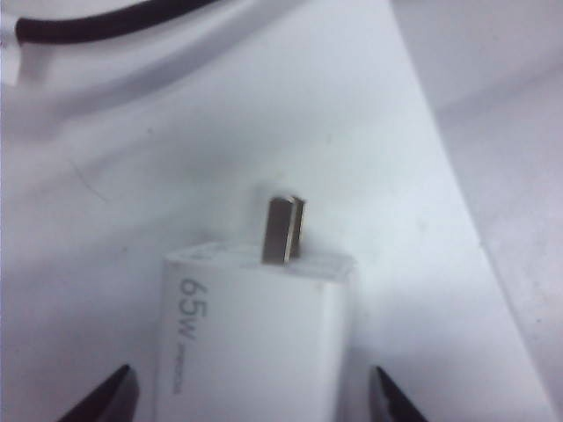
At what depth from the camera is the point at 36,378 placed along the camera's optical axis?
5.54 inches

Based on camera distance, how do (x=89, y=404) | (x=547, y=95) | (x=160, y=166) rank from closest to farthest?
(x=89, y=404) < (x=160, y=166) < (x=547, y=95)

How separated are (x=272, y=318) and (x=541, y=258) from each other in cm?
11.3

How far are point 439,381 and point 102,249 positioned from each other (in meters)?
0.11

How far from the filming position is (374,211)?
108 mm

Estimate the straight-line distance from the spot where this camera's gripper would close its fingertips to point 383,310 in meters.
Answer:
0.04

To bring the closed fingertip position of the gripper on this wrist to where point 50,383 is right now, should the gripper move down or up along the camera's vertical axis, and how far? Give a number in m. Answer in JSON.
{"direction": "down", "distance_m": 0.022}

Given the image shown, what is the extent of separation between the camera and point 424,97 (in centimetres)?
10.3

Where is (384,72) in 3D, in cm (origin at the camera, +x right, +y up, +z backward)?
(2.5, 3.7, -10.6)

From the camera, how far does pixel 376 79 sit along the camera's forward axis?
0.11 m

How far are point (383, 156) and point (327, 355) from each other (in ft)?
0.17

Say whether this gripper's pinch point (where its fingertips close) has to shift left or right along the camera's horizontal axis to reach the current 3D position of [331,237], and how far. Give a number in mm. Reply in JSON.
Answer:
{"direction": "right", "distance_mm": 21}

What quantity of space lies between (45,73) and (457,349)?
5.98 inches

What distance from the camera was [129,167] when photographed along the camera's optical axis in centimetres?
12.6

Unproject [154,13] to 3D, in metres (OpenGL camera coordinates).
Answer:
(-0.036, 0.053, -0.107)

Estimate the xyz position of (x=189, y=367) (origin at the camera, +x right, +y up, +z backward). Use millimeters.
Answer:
(-22, -35, -89)

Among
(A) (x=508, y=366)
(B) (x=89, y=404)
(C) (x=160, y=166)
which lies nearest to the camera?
(B) (x=89, y=404)

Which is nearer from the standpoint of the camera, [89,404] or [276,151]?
[89,404]

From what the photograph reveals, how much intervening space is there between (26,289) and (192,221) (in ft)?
0.22

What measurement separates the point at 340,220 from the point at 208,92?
2.13 inches

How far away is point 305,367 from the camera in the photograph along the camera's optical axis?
0.08 meters

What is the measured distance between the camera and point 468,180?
0.15 meters

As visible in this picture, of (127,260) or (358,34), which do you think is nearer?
(358,34)

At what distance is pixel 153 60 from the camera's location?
12.2 cm

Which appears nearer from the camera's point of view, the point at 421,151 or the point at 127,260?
the point at 421,151

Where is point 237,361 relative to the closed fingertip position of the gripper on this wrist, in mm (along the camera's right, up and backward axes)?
(-2, 5, 8)

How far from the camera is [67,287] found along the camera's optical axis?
0.443 feet
